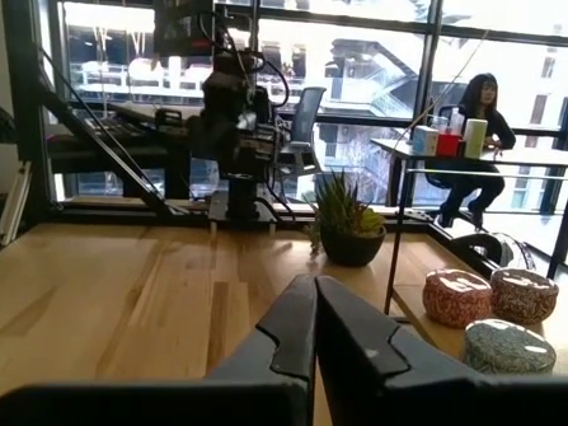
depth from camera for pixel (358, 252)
62.2 centimetres

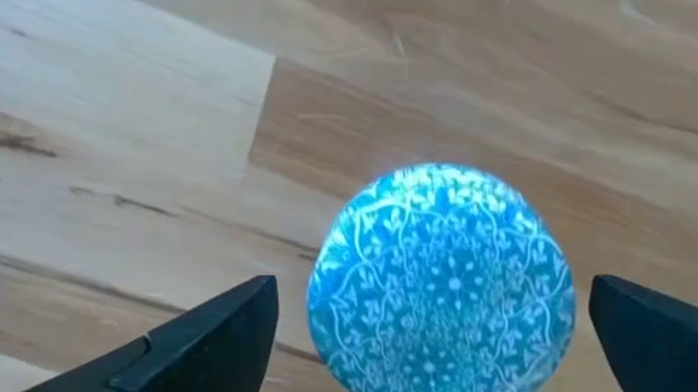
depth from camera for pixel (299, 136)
13.7 centimetres

